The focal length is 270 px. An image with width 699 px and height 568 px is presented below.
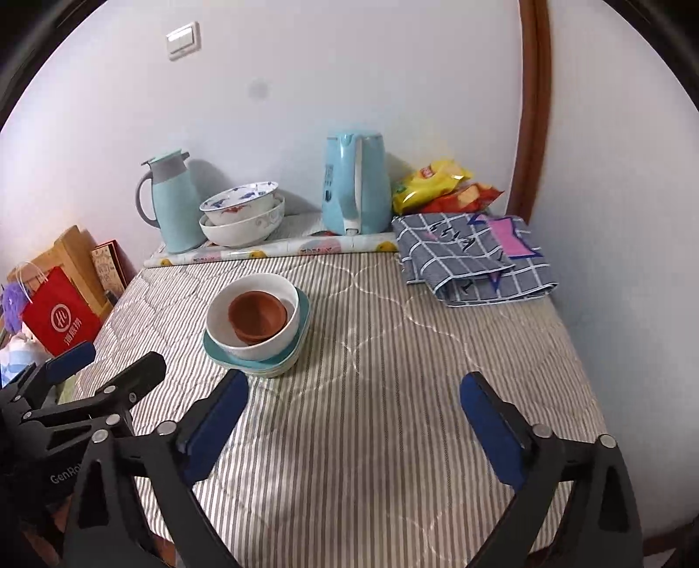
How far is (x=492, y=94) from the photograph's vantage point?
1.406 ft

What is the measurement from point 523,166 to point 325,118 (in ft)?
1.60

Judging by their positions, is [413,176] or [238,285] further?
[413,176]

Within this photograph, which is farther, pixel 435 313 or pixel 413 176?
pixel 413 176

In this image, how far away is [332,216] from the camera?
0.51 m

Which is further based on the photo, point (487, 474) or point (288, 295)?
point (288, 295)

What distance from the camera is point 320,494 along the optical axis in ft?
0.71

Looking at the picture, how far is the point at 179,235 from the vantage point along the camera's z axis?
517 millimetres

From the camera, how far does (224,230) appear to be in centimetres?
45.4

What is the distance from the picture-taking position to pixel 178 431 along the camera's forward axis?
0.213ft

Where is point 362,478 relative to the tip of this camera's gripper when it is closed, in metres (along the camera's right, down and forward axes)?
(0.007, 0.146, 0.098)

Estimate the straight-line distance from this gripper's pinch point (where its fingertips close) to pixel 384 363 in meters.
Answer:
0.21

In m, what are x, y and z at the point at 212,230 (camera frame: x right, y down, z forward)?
(-0.272, -0.129, 0.453)

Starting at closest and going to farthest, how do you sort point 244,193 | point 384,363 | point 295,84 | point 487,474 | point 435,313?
point 487,474 < point 384,363 < point 435,313 < point 295,84 < point 244,193

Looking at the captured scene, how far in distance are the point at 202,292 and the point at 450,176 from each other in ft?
1.74

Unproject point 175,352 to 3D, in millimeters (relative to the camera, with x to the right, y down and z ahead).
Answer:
(-281, 86, 349)

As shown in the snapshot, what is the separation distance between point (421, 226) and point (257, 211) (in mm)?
310

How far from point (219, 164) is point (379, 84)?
1.370 ft

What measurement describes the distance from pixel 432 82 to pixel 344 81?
0.19 m

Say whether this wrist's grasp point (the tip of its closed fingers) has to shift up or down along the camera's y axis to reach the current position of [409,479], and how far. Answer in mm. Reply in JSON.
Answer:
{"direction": "down", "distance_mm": 147}

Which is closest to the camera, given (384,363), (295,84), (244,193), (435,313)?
(384,363)

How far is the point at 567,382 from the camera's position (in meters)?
0.27

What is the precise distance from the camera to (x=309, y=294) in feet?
1.39

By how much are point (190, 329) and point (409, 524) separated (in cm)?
41.2

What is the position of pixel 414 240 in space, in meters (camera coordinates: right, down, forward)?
(0.094, -0.089, 0.409)

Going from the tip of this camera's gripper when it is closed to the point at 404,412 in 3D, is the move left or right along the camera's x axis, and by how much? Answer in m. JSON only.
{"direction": "right", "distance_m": 0.055}

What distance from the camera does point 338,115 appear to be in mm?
488
